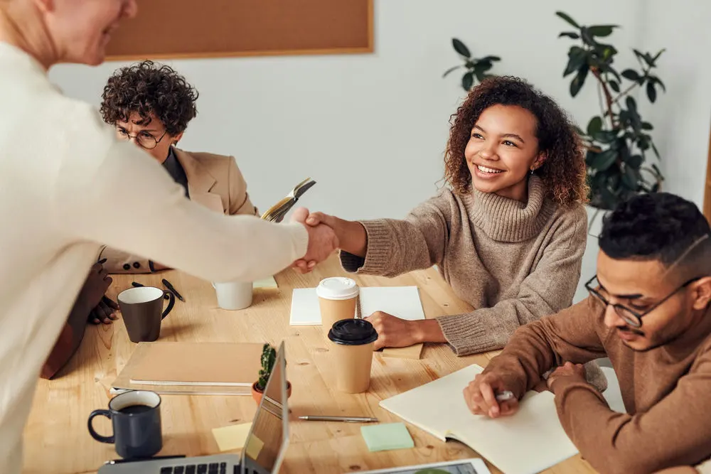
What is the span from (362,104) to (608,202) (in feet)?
4.45

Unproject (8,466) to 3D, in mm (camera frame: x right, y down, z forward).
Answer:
(-495, 327, 1040)

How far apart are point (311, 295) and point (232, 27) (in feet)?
7.24

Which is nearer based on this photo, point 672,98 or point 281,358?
point 281,358

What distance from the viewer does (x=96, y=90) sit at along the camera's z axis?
3562 mm

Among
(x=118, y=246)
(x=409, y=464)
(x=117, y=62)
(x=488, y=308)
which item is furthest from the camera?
(x=117, y=62)

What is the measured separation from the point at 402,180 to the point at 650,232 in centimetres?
293

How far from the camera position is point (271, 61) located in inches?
147

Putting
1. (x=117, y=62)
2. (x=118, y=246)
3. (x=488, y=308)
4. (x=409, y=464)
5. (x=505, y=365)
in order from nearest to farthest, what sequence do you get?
1. (x=118, y=246)
2. (x=409, y=464)
3. (x=505, y=365)
4. (x=488, y=308)
5. (x=117, y=62)

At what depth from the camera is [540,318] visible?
66.3 inches

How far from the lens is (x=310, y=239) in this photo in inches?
65.9

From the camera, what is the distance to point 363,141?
12.9ft

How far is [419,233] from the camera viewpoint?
6.13 feet

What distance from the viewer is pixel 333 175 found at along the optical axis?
3.97m

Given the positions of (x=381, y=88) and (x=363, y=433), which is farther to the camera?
(x=381, y=88)

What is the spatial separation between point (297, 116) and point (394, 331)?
2.45 metres

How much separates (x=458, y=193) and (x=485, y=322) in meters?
0.48

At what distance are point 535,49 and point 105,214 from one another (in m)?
3.42

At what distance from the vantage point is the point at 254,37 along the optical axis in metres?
3.68

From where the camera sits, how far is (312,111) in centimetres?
384

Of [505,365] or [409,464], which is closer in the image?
[409,464]

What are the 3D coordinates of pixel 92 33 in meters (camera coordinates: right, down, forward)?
(-0.36, -0.28, 1.01)

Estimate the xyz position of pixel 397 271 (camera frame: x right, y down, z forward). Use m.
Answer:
(0.10, 0.09, 1.82)
